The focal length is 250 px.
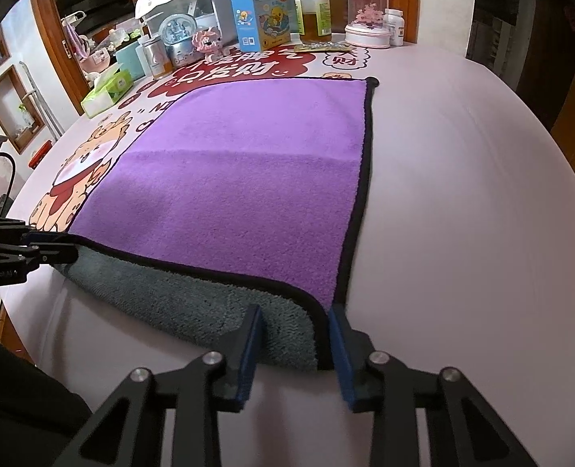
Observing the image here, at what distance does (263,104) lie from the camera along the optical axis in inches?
10.36

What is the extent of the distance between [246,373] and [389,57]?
0.538m

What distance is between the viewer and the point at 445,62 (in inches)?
14.75

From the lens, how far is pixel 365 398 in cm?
5.7

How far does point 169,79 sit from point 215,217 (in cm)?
47.3

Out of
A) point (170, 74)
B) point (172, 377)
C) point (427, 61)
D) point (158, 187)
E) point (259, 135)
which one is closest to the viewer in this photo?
point (172, 377)

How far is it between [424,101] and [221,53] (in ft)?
1.487

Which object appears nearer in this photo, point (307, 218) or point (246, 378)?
point (246, 378)

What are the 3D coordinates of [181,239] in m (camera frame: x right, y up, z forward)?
(-0.077, -0.004, 0.168)

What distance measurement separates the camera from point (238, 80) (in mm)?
323

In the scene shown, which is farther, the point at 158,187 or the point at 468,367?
the point at 158,187

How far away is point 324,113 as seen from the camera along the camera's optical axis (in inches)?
9.32

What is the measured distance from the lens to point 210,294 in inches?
5.29

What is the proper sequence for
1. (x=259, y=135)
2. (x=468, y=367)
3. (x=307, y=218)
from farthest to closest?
1. (x=259, y=135)
2. (x=307, y=218)
3. (x=468, y=367)

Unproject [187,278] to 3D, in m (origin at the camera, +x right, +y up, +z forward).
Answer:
(-0.063, -0.027, 0.144)

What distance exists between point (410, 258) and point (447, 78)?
40.6 centimetres

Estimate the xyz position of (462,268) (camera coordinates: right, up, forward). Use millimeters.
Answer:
(116, -22, 133)

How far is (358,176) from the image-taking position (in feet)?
0.595

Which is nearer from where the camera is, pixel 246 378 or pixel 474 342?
pixel 246 378

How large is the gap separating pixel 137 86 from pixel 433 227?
27.98 inches

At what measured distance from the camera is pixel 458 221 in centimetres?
15.2

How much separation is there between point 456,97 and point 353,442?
421 millimetres

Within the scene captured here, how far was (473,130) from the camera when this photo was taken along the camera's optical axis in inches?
8.48
